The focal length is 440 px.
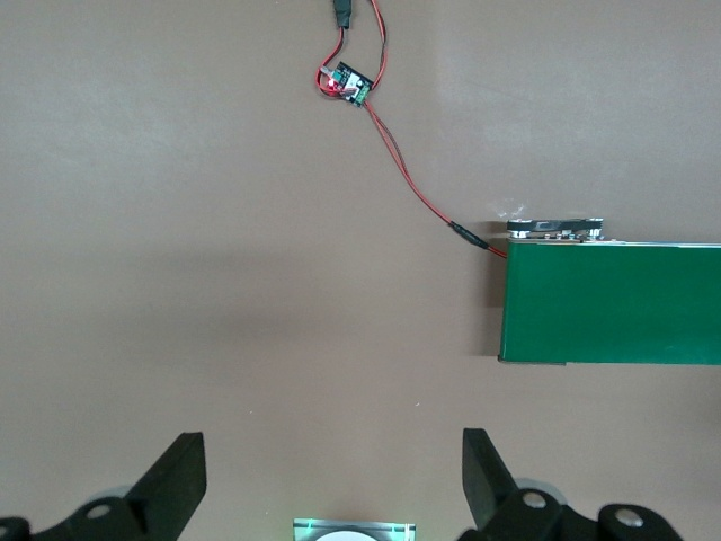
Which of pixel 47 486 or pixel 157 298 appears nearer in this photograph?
pixel 157 298

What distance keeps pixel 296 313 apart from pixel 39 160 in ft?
1.32

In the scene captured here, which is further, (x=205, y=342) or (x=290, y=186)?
(x=205, y=342)

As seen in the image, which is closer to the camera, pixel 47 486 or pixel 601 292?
pixel 601 292

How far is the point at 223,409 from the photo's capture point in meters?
0.66

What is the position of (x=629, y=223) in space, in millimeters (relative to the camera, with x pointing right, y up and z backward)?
(346, 68, -566)

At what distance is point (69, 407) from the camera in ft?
2.19

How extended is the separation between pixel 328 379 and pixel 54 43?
568 mm

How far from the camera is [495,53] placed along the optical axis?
0.53 metres

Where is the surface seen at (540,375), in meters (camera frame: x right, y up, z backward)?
(0.251, -0.143, -0.620)

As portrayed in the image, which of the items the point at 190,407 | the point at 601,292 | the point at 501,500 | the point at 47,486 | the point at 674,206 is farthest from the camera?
the point at 47,486

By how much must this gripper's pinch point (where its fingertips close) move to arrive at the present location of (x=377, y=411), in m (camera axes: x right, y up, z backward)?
(0.031, -0.139, -0.480)

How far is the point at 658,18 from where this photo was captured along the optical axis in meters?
0.51

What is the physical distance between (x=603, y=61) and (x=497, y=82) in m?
0.13

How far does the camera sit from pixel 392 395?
2.092 feet

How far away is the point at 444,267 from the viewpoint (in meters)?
0.59

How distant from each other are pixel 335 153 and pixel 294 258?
15.0 cm

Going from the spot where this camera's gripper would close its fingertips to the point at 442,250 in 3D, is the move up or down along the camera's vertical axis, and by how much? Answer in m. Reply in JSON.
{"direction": "up", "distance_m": 0.095}

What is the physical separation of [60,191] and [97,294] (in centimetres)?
15.0

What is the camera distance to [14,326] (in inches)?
25.27

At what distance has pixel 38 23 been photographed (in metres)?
0.55

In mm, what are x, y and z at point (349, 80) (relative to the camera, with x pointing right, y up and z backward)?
(-17, 239, -533)

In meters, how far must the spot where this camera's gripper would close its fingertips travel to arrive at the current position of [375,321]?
0.45

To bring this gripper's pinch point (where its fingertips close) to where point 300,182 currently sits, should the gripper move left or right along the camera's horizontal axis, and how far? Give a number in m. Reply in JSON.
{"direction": "left", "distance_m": 0.074}

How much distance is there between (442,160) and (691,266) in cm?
31.9

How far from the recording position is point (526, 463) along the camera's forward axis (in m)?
0.65

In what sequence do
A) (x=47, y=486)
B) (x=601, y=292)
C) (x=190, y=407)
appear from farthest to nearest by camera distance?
(x=47, y=486) > (x=190, y=407) > (x=601, y=292)
